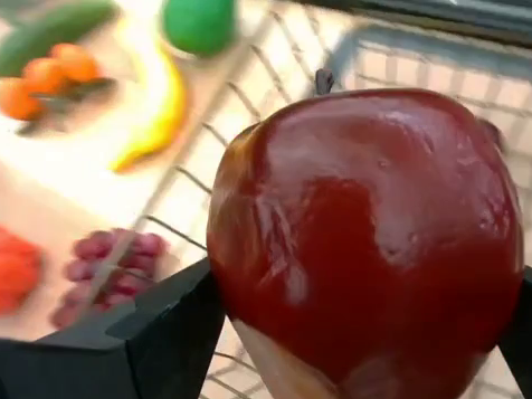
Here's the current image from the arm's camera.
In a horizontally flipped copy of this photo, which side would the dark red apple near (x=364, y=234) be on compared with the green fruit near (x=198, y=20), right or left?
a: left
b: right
a
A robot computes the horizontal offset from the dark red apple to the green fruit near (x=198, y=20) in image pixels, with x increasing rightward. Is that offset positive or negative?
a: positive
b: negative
b
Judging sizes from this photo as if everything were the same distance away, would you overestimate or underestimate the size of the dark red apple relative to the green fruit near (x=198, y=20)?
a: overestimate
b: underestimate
a
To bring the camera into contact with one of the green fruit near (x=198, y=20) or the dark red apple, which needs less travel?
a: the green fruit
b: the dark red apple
b
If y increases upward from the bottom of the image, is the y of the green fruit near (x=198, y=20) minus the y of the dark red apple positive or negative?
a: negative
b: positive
b
